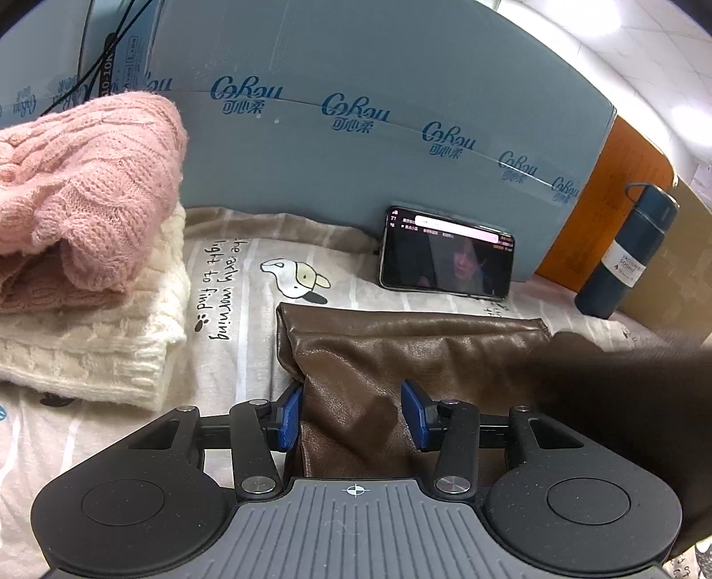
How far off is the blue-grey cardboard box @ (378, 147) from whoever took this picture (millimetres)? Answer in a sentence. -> The range from the camera to the blue-grey cardboard box @ (378, 147) is 255 mm.
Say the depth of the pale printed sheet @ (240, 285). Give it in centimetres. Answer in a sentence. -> Along the camera's viewing axis, the pale printed sheet @ (240, 285) is 22.0 cm out.
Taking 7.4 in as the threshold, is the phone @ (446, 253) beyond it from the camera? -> yes
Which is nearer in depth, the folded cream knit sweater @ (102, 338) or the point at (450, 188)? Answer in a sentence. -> For the folded cream knit sweater @ (102, 338) versus the point at (450, 188), closer to the camera is the folded cream knit sweater @ (102, 338).
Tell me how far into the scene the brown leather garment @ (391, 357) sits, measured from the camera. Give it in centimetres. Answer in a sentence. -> The brown leather garment @ (391, 357) sits 17.4 cm from the camera.
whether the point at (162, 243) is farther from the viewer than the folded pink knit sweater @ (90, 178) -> yes
